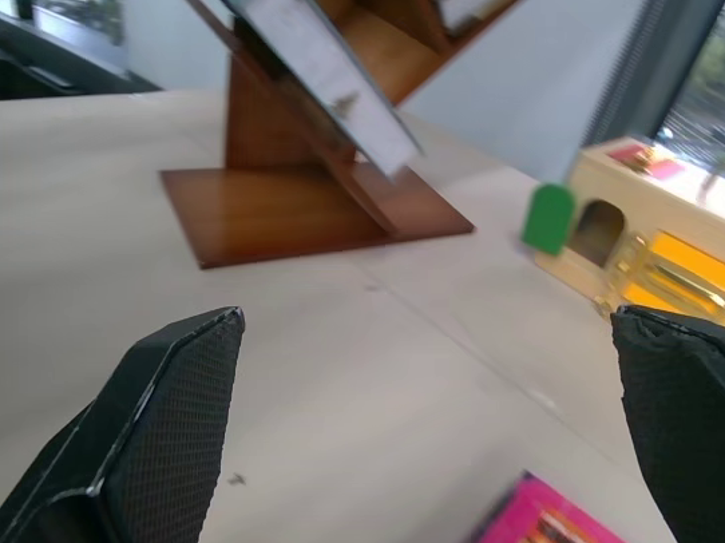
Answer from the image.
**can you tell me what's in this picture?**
a pair of black gripper fingers reaches over a pale table holding a tilted brown wooden stand, a light wooden box with a green piece and a yellow panel, and a bright pink item at the bottom edge.

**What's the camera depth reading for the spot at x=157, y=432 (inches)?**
Approximately 2.6 inches

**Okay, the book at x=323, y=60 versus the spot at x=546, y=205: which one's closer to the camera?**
The book at x=323, y=60

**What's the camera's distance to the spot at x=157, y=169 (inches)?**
Approximately 21.5 inches

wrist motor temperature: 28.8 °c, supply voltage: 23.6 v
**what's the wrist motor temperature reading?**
28.8 °c

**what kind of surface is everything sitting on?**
everything is sitting on a pale, whitish tabletop.

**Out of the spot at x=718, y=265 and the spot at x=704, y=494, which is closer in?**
The spot at x=704, y=494

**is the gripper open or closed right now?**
the gripper is open, with its two black fingers spread well apart.

